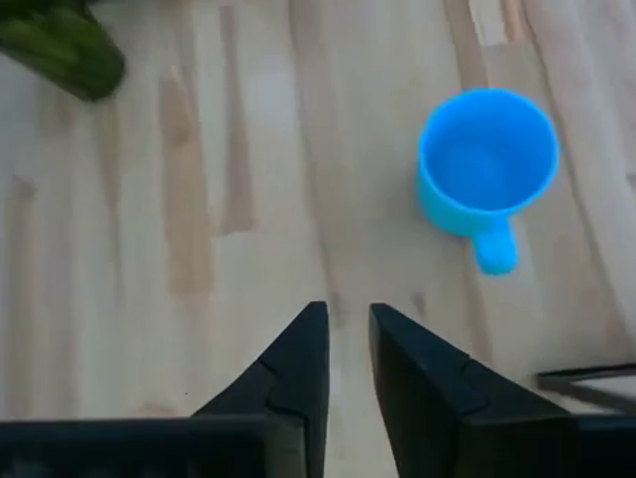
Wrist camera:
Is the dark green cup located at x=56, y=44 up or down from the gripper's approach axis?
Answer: up
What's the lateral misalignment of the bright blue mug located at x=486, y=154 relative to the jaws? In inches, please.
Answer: 5.0 inches right
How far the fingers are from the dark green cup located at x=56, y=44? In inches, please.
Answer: 16.0 inches
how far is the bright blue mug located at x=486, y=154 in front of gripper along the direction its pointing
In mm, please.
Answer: 262 millimeters
